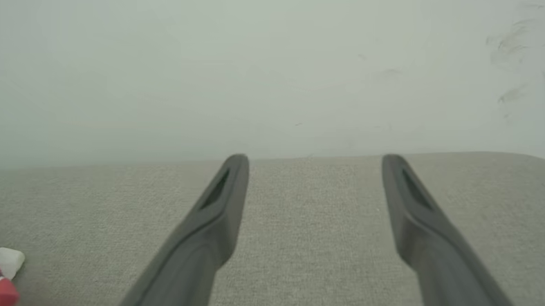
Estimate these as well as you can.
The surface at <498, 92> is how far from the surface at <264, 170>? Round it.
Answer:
about 42 cm
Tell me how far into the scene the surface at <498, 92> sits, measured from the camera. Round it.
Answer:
about 53 cm
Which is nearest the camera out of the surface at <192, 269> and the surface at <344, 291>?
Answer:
the surface at <192, 269>
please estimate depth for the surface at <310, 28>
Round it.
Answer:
about 52 cm
